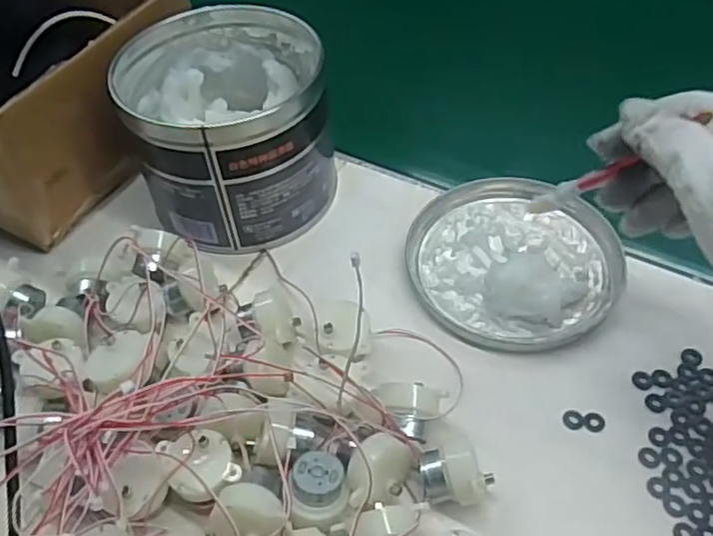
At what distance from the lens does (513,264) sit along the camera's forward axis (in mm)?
385

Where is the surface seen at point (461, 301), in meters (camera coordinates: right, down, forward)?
(0.064, 0.020, 0.396)

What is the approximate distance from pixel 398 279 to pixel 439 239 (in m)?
0.04

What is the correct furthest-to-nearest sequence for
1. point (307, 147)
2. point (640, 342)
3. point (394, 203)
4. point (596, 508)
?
point (394, 203) → point (307, 147) → point (640, 342) → point (596, 508)

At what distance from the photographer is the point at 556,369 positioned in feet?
1.19

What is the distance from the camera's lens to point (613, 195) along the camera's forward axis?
32.6cm

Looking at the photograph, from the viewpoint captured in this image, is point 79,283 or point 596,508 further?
point 79,283

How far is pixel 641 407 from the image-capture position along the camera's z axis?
348mm

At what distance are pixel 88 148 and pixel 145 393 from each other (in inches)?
7.71

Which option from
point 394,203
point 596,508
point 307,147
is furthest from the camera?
point 394,203

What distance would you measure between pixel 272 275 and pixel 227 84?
161 millimetres

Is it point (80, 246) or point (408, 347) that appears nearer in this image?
point (408, 347)

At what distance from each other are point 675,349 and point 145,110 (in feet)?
1.19

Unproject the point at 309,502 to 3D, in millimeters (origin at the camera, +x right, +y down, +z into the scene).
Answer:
(-22, 108, 304)

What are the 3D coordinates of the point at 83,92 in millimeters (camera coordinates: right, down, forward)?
(-169, -108, 405)

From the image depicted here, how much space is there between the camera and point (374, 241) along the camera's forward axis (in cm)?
43.2

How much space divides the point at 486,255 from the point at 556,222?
54mm

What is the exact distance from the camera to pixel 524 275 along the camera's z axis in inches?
15.02

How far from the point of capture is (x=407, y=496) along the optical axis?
321 millimetres

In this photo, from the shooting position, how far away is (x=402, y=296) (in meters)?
0.41

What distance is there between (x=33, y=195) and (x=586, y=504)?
362 millimetres

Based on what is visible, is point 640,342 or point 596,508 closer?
point 596,508

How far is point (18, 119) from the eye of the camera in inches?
14.87
